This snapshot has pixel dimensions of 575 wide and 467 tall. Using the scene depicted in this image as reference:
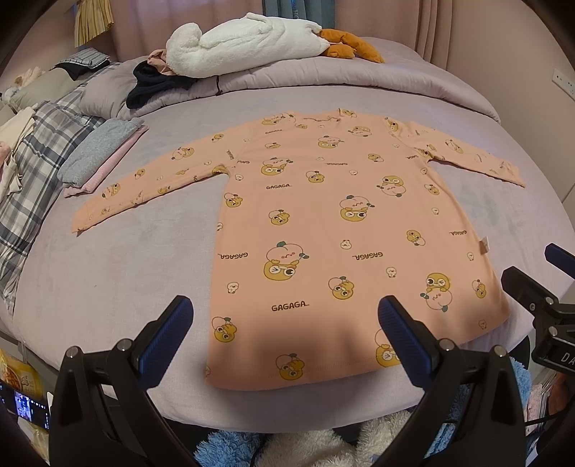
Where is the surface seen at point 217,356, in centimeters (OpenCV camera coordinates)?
(-6.5, 11.1, 17.5)

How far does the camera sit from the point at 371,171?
30.4 centimetres

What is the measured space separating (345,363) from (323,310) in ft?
0.180

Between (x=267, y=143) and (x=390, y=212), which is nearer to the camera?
(x=390, y=212)

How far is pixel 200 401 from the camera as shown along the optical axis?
148 mm

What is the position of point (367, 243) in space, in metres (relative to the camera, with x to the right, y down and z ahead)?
(0.088, 0.008, 0.237)

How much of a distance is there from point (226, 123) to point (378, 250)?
1.281 ft

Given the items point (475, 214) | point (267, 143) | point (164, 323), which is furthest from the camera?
point (267, 143)

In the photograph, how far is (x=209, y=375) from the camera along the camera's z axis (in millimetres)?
164

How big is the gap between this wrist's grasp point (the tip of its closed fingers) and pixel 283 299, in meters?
0.081

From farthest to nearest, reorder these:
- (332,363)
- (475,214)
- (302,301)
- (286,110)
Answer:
(286,110)
(475,214)
(302,301)
(332,363)

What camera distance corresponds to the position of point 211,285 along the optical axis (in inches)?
8.52

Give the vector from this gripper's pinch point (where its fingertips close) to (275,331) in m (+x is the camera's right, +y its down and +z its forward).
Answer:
(-0.011, 0.053, 0.058)

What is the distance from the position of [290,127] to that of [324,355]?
373 mm

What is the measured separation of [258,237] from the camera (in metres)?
0.252

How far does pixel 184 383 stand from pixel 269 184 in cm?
26.8

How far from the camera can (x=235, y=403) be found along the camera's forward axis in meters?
0.149

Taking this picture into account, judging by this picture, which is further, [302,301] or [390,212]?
[390,212]

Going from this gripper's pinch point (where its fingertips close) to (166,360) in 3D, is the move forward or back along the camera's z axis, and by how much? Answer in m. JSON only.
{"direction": "back", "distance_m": 0.057}

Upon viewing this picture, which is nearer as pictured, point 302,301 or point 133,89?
point 302,301

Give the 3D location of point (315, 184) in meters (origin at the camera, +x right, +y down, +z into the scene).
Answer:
(0.037, -0.071, 0.297)

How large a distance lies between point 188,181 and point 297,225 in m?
0.191

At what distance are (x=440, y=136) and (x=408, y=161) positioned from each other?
0.172 metres

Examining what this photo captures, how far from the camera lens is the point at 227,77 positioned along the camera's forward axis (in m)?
0.548

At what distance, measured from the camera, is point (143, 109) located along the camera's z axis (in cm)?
56.7

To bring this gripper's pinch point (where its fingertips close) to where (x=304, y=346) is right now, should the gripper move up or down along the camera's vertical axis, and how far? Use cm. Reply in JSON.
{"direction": "down", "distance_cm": 6.3}

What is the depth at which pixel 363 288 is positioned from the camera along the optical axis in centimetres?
20.6
